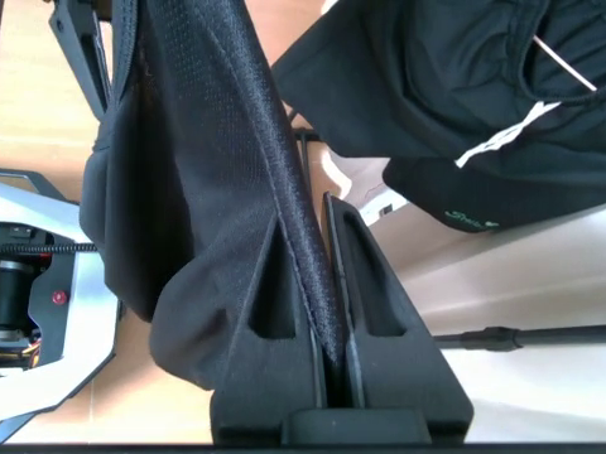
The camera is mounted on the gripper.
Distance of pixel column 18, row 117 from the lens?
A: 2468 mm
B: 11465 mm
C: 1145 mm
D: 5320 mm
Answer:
C
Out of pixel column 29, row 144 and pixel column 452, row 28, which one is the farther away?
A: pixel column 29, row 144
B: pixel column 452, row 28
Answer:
A
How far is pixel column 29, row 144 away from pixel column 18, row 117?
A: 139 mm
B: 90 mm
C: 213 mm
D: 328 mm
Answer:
B
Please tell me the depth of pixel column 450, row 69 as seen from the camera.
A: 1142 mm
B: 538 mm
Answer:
B
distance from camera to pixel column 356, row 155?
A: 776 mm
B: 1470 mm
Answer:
A
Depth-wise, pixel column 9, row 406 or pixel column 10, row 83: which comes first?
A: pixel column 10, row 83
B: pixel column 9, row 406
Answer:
B
